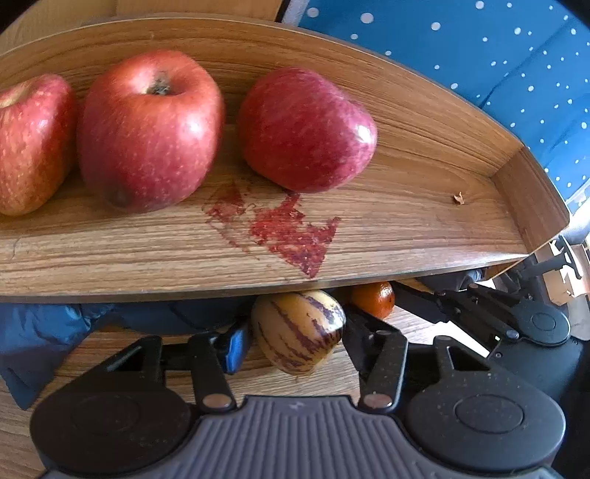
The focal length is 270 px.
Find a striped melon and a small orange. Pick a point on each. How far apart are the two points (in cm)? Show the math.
Striped melon: at (298, 328), depth ≈ 12.7 cm
Small orange: at (375, 298), depth ≈ 17.7 cm
Gap across the image ≈ 5.3 cm
Depth gap = 17.7 - 12.7 = 5.0 cm
Total distance = sqrt(gap across the image^2 + depth gap^2) = sqrt(5.3^2 + 5.0^2) = 7.3 cm
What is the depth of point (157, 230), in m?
0.11
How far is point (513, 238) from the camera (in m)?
0.22
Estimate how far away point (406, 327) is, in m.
0.21
